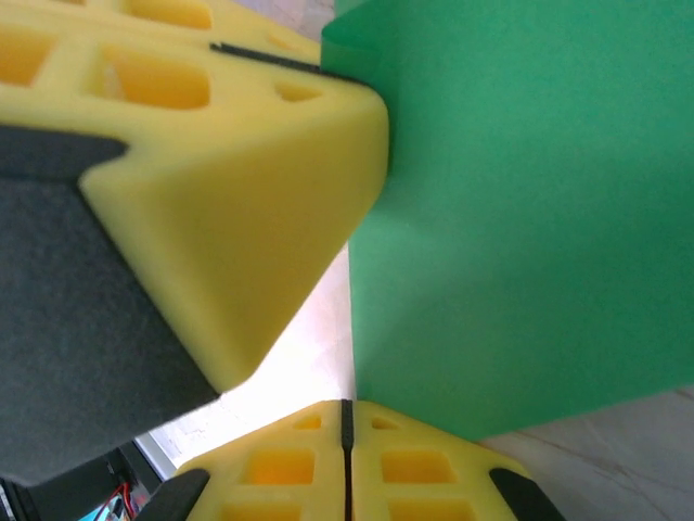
which farther the surface at [129, 160] vs the surface at [424, 480]: The surface at [424, 480].
depth at the surface at [483, 112]: 5.1 centimetres.
Distance (the surface at [483, 112], the surface at [568, 496]): 5.6 centimetres.
the surface at [447, 456]–the surface at [129, 160] distance: 6.1 centimetres.
distance camera to the surface at [121, 47]: 4.2 centimetres.
the surface at [568, 496] depth from viewpoint: 6.2 centimetres.
the surface at [501, 352] camera depth: 6.1 centimetres.
